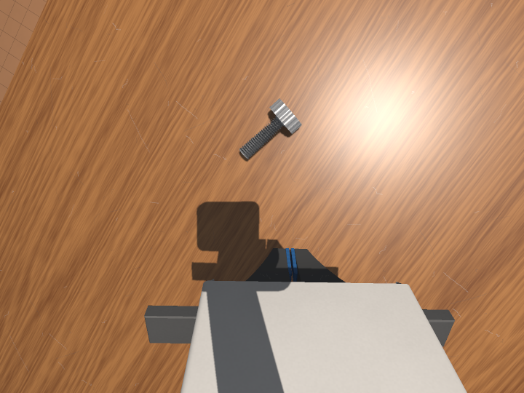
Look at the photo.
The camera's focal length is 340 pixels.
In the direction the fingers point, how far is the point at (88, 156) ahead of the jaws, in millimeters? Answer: about 171 millimeters
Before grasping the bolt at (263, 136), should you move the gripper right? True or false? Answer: false
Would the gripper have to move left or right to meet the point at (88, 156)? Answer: left
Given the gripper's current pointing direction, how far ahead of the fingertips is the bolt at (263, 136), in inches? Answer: about 5.2 inches
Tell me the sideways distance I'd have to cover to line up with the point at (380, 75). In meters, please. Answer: right 0.085 meters
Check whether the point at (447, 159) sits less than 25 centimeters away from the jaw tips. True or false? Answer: true
